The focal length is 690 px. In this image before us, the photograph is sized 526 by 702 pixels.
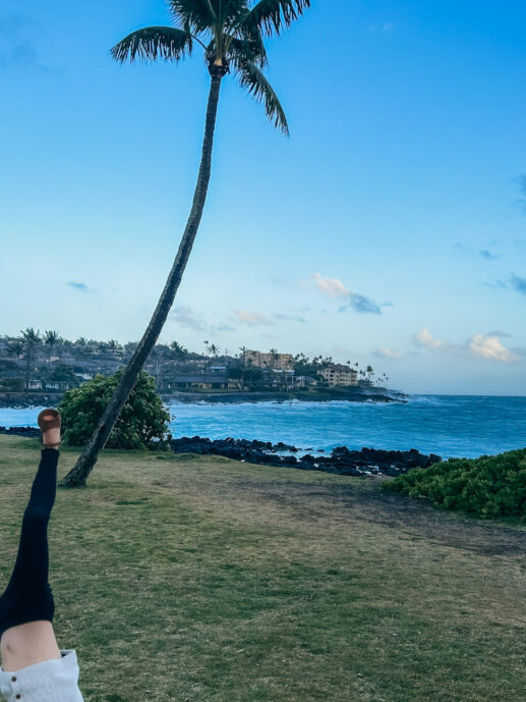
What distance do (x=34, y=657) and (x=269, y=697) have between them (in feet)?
6.91

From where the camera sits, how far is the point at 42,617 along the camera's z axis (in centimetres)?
284

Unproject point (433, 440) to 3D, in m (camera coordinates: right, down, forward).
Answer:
(13.48, 7.11, 54.10)

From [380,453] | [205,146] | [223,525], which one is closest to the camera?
[223,525]

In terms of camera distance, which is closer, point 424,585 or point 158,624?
point 158,624

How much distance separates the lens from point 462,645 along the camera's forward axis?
542 centimetres

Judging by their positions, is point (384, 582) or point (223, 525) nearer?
point (384, 582)

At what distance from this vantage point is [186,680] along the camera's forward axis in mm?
4623

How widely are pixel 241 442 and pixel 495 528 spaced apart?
75.3 feet

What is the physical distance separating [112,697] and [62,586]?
8.62 feet

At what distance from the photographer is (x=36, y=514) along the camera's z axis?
282 cm

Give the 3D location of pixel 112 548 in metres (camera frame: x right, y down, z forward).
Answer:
(-1.84, 2.43, 8.46)

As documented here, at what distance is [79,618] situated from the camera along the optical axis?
5793mm

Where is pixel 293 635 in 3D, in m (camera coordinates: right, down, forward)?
(0.25, 2.32, 5.57)

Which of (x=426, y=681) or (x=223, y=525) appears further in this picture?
(x=223, y=525)

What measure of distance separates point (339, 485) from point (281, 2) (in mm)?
9970

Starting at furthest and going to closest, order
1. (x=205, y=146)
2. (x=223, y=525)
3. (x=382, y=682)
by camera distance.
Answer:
(x=205, y=146) > (x=223, y=525) > (x=382, y=682)

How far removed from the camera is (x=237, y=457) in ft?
75.9

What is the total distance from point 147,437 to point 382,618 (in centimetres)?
1661

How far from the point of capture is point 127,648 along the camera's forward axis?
5.17 meters

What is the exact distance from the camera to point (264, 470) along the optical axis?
17.7 meters

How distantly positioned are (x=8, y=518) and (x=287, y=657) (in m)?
6.26

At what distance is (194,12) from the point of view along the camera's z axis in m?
13.7
